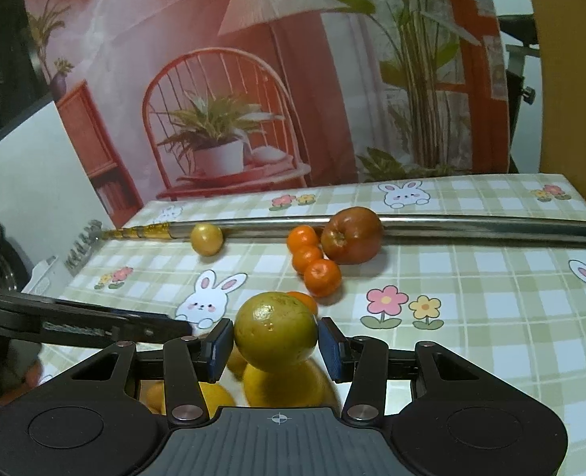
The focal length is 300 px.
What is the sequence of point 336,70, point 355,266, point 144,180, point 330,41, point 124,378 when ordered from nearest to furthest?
point 124,378 → point 355,266 → point 330,41 → point 336,70 → point 144,180

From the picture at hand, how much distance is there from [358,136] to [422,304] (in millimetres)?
484

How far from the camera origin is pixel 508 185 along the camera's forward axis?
15.35 inches

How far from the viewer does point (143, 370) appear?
8.0 centimetres

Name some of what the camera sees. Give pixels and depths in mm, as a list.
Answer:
- apple (352, 236): 299 mm
- yellow-green citrus (276, 330): 134 mm

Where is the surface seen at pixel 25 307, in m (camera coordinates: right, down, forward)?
(-0.133, 0.032, 0.102)

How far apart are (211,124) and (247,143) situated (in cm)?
10.2

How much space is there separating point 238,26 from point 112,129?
0.480 metres

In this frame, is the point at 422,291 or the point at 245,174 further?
the point at 245,174

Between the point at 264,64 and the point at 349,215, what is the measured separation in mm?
463

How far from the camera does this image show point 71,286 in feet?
1.521

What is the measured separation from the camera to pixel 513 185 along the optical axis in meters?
0.386

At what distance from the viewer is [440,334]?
231mm

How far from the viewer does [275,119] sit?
0.659 metres

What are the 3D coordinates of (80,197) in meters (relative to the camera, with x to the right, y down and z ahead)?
(-1.028, -0.215, 1.181)

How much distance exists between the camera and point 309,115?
0.641 metres

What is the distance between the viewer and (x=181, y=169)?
30.95 inches

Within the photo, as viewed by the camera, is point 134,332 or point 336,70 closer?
point 134,332
